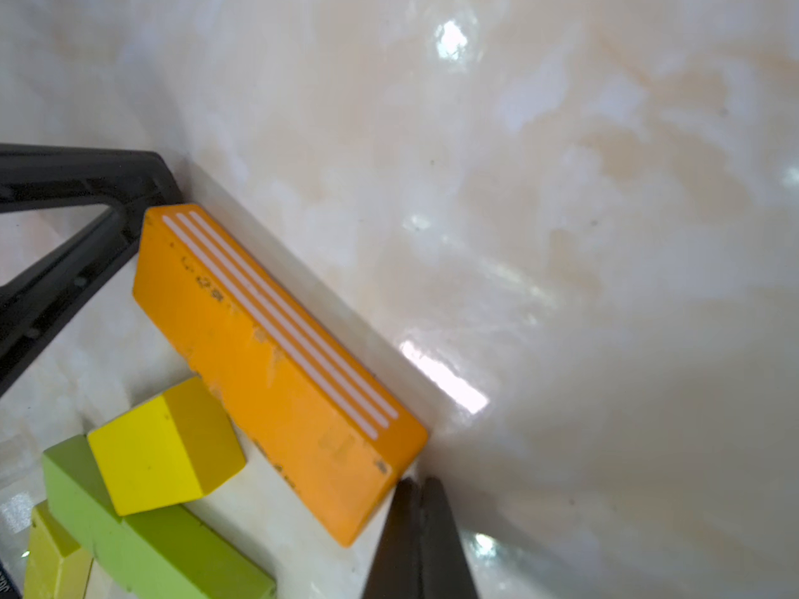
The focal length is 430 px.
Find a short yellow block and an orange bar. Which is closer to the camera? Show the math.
Short yellow block: pixel (167, 452), depth ~ 12.3 cm
Orange bar: pixel (331, 428), depth ~ 8.5 cm
Comparison: 8.5 < 12.3
Closer to the camera: orange bar
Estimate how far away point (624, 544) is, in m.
0.078
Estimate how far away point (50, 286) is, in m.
0.104
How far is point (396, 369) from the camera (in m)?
0.095
